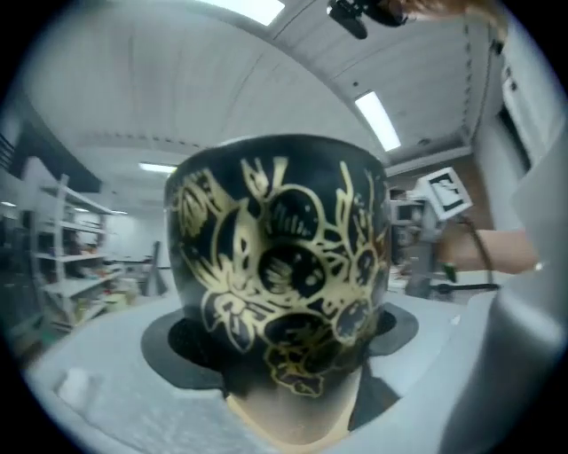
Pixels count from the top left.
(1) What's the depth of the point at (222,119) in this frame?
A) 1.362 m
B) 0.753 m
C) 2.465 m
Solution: A
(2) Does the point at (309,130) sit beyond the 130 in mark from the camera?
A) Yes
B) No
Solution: B
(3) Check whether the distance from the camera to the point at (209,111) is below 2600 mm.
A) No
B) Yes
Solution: B
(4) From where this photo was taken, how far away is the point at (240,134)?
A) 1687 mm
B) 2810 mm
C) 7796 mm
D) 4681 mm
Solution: A
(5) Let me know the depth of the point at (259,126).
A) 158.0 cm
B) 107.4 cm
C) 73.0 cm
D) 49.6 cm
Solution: A
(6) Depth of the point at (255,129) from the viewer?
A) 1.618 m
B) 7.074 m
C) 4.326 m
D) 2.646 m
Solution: A
